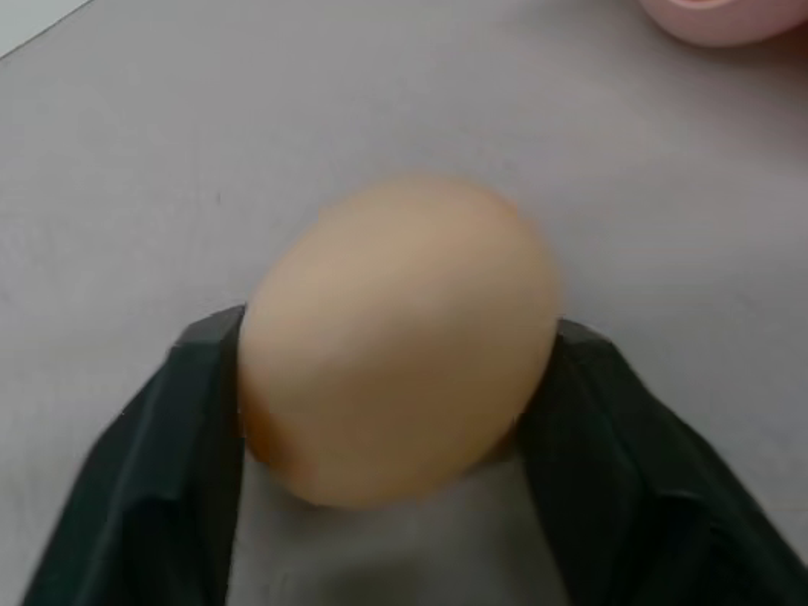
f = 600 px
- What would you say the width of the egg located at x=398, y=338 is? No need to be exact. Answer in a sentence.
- My estimate is 0.05 m.
